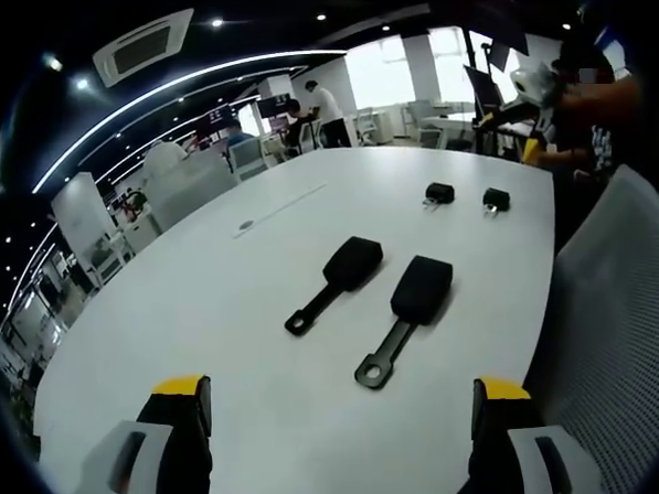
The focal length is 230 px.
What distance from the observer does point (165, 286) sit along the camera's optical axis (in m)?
0.427

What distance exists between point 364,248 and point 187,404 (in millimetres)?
259

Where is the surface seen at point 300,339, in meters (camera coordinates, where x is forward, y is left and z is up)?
(0.240, 0.032, -0.100)

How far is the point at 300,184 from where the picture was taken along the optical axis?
69.0cm

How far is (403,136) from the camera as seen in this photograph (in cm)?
392.0

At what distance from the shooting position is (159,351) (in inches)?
10.60

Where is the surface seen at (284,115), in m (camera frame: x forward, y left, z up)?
(3.196, 0.720, 2.064)

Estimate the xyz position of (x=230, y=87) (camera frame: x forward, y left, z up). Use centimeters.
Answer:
(465.3, 260.6, 418.4)

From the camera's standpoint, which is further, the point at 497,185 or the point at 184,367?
the point at 497,185

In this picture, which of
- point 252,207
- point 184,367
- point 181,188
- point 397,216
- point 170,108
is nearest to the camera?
point 184,367

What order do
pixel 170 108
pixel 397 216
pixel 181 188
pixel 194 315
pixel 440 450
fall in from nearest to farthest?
pixel 440 450
pixel 194 315
pixel 397 216
pixel 181 188
pixel 170 108

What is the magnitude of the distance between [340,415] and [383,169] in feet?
1.999

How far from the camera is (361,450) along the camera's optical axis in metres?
0.130

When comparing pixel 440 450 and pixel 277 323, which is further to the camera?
pixel 277 323

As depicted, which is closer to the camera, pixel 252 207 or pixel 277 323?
pixel 277 323

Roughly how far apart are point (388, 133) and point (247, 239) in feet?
13.914

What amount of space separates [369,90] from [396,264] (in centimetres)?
489.1

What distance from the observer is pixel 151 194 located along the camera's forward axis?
84.2 cm

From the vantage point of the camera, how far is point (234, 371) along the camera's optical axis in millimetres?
221

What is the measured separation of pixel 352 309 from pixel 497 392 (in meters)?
0.198

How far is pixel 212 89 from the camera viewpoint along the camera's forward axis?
430.9 centimetres

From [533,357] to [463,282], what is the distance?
4.88 inches

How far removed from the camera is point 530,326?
0.163 meters
